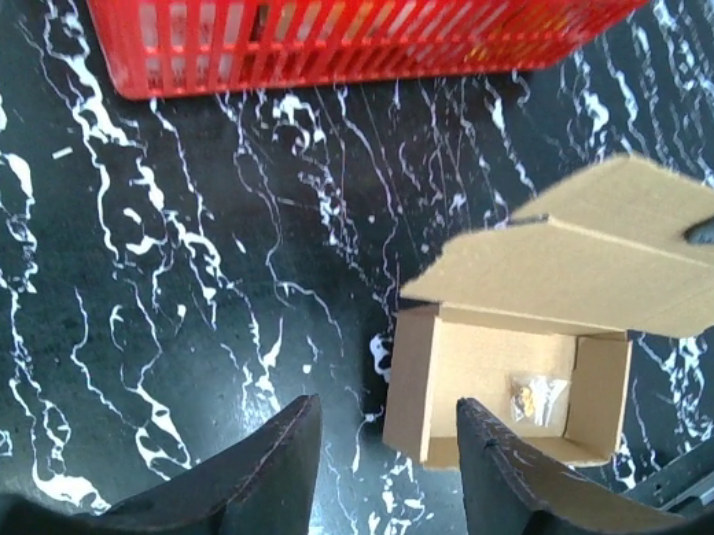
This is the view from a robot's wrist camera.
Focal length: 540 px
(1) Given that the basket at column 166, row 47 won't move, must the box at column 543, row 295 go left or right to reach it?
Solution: left
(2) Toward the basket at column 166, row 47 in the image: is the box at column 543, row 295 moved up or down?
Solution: up
